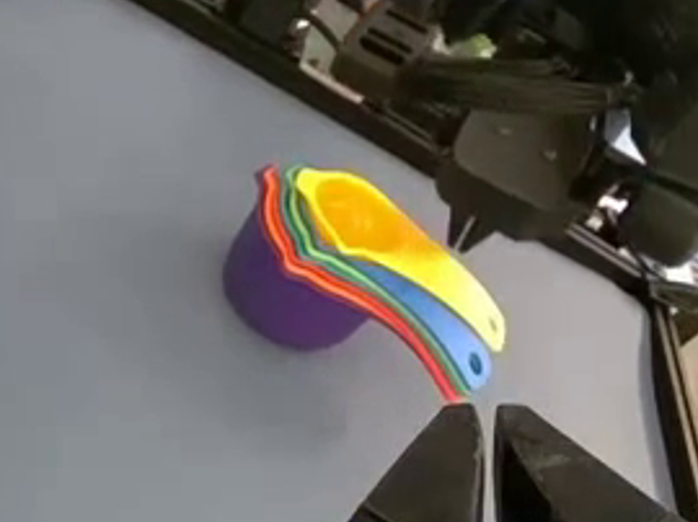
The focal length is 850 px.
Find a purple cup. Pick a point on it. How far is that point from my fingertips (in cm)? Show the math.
Where the fingertips would meet: pixel (507, 453), depth ≈ 10.9 cm
Purple cup: pixel (301, 316), depth ≈ 41.3 cm
Forward = object depth − fingertip depth = 41.3 − 10.9 = 30.4 cm
Right of the fingertips ≈ -7.1 cm
Down from the fingertips ≈ -1.5 cm
Distance = √(forward² + right² + down²) = √(30.4² + (-7.1)² + (-1.5)²) = 31.3 cm
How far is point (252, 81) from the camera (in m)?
0.56
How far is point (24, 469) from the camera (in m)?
0.31
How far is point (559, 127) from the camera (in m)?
0.33
